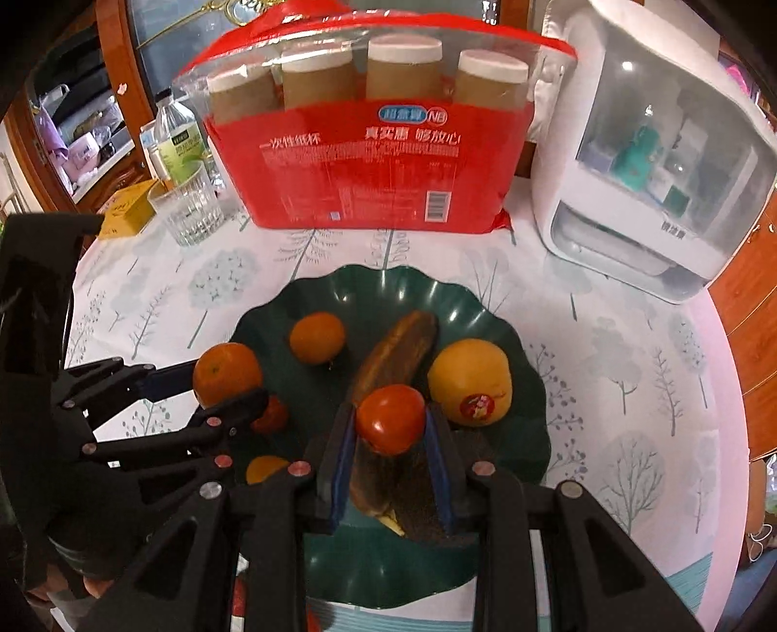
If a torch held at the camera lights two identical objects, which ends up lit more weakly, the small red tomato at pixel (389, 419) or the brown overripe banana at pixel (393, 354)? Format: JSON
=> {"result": "the brown overripe banana"}
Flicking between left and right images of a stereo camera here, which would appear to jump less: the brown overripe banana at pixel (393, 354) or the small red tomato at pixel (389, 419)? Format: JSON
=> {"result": "the brown overripe banana"}
